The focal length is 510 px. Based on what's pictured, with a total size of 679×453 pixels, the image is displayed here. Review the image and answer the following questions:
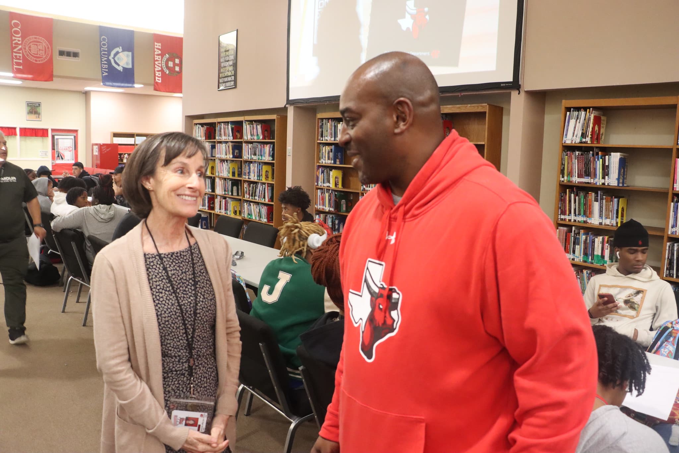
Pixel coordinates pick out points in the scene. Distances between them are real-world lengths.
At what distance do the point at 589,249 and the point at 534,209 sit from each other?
3833mm

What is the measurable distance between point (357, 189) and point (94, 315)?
16.5 ft

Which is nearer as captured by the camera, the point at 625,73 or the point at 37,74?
the point at 625,73

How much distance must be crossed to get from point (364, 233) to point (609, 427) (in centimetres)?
86

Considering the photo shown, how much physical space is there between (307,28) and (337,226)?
2.60 m

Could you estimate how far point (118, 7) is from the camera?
39.2 feet

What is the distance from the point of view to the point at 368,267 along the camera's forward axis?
1.09 m

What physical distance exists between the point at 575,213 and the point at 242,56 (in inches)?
223

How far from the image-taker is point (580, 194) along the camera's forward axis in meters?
4.30

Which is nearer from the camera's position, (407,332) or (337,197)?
(407,332)

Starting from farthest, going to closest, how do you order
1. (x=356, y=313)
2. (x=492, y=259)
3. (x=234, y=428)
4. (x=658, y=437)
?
1. (x=234, y=428)
2. (x=658, y=437)
3. (x=356, y=313)
4. (x=492, y=259)

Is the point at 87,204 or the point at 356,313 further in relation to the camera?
the point at 87,204

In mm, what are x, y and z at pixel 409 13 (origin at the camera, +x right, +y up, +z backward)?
(724, 2190, -5211)

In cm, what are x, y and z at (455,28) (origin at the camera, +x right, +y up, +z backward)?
(111, 190, -486)

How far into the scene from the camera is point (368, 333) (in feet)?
3.43

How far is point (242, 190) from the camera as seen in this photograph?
324 inches

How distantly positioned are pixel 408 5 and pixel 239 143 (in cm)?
402

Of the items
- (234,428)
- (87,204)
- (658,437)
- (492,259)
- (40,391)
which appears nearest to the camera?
(492,259)

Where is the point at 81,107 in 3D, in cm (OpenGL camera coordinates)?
(-779, 359, -1533)

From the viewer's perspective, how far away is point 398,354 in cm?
97

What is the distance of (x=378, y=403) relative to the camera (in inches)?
40.3

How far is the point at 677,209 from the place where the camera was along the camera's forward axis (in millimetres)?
3768

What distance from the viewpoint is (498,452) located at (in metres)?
0.92
